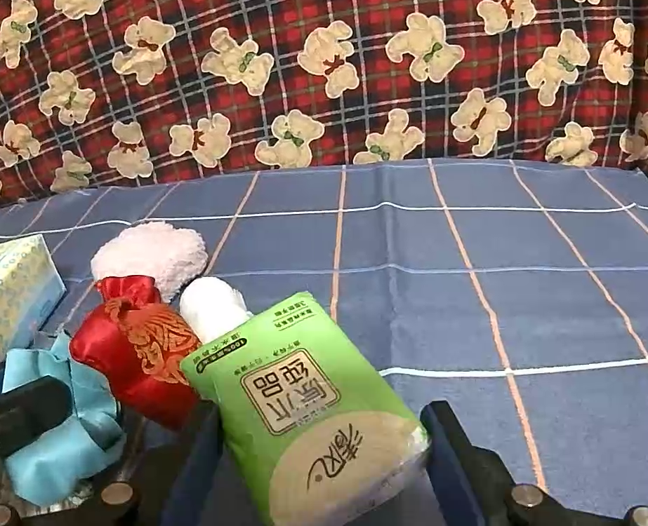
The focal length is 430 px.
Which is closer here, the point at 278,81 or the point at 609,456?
the point at 609,456

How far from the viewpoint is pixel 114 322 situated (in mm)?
159

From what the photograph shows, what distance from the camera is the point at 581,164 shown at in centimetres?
42.8

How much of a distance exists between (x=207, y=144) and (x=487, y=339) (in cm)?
36.2

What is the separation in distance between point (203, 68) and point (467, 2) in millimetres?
270

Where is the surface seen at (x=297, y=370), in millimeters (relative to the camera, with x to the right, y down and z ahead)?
(-8, 31, 120)

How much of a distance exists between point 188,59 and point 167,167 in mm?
131

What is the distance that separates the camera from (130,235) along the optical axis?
279 millimetres

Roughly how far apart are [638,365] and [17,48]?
618mm

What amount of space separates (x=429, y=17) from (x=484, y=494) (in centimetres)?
41.3

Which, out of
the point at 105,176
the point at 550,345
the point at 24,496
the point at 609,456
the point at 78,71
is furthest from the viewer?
the point at 105,176

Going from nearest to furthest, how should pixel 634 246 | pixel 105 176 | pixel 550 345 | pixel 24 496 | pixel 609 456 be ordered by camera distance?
1. pixel 24 496
2. pixel 609 456
3. pixel 550 345
4. pixel 634 246
5. pixel 105 176

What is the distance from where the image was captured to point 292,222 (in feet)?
1.139

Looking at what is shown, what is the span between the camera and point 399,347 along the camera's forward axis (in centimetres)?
21.5

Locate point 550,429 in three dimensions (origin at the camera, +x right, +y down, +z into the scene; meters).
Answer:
(0.101, 0.072, 0.162)

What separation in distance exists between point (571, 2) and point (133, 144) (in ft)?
1.648

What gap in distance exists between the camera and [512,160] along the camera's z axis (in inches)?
16.75

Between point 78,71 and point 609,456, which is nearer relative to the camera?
point 609,456

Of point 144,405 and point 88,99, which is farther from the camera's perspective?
point 88,99

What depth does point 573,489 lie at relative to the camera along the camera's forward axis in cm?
13.5

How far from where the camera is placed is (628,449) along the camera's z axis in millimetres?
144

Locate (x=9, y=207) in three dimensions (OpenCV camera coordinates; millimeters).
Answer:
(-433, -87, 479)

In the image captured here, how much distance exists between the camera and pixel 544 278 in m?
0.256
